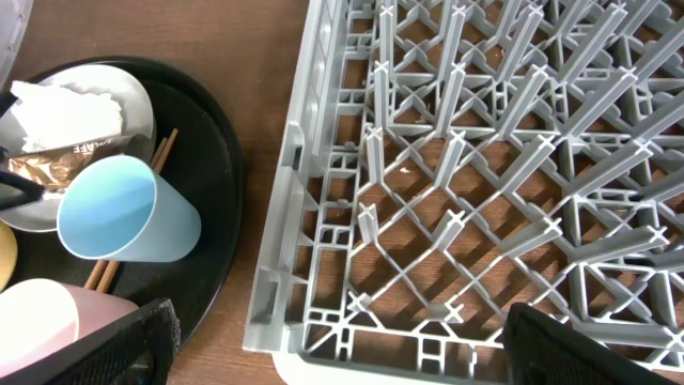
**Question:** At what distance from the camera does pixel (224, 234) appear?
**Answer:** Its depth is about 0.312 metres.

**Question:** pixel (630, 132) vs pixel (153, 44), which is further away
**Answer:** Pixel (153, 44) sits farther back.

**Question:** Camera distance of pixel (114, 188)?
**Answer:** Around 0.273 metres.

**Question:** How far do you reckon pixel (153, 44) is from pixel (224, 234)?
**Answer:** I get 0.268 metres.

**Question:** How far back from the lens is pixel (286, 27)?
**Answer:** Maybe 0.396 metres.

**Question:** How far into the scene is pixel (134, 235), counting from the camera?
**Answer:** About 0.295 metres from the camera.

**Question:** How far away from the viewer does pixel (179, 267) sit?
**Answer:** Pixel (179, 267) sits about 0.310 metres away.

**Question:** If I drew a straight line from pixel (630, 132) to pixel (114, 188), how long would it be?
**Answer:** I'd say 0.425 metres.

